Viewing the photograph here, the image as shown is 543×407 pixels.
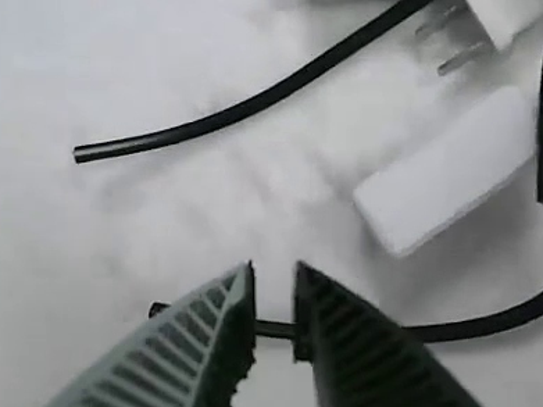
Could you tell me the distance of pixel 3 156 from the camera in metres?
0.222

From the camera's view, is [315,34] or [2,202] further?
[2,202]

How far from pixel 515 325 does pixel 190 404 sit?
0.344ft

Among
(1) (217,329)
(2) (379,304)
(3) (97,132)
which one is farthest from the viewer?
(3) (97,132)

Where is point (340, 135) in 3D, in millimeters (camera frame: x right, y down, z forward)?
(21, -20, 185)

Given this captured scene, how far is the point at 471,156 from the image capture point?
0.487 feet

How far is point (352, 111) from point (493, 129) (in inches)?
1.88

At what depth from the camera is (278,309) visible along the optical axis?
0.633 feet

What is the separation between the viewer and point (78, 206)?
0.699ft

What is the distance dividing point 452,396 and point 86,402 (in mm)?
52

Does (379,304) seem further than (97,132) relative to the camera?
No

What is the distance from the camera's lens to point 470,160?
0.149 meters

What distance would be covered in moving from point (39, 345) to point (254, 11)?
13.3 cm

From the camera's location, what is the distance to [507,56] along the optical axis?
171 mm

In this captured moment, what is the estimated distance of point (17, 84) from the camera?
219mm

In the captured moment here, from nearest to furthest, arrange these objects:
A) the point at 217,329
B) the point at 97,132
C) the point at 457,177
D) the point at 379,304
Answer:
the point at 217,329 < the point at 457,177 < the point at 379,304 < the point at 97,132

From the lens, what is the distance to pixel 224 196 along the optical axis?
197mm

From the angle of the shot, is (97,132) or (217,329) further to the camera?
(97,132)

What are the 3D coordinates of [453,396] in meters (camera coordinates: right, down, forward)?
(0.026, 0.028, 0.091)

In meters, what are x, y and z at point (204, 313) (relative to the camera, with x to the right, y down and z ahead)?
(-0.012, 0.019, 0.110)

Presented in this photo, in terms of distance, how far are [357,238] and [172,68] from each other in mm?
80

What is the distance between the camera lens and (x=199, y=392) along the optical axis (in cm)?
9.4

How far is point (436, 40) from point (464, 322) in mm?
79
